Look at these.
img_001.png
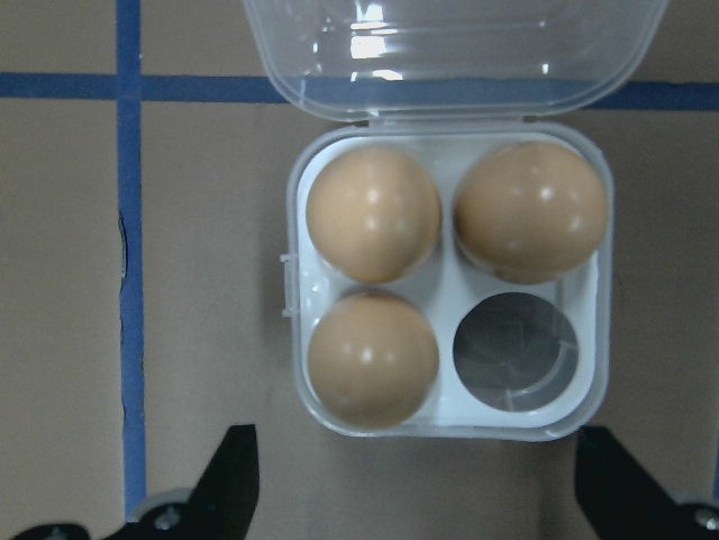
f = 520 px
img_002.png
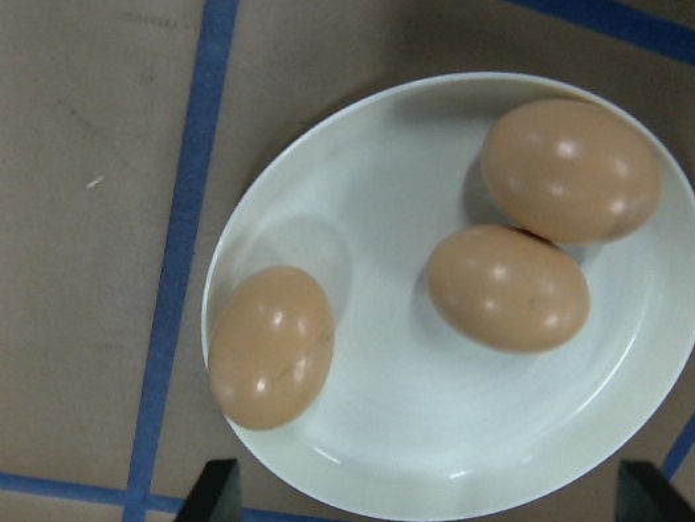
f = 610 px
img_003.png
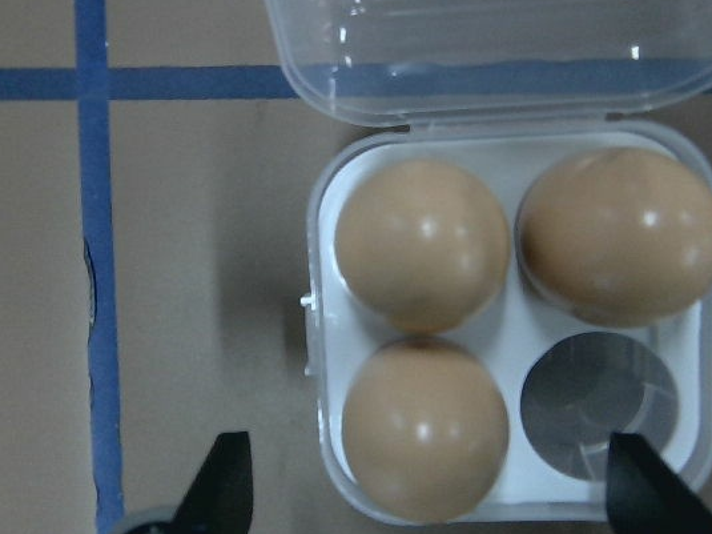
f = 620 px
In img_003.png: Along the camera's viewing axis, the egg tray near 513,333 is 16.3cm out.
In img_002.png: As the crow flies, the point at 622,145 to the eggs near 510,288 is 5.3cm.
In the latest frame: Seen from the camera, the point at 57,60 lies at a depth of 19.0cm.
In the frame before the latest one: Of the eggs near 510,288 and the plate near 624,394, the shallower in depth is the eggs.
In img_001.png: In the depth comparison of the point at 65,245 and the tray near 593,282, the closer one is the tray near 593,282.
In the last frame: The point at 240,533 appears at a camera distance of 13.5cm.
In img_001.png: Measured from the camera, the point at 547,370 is 19.5cm away.
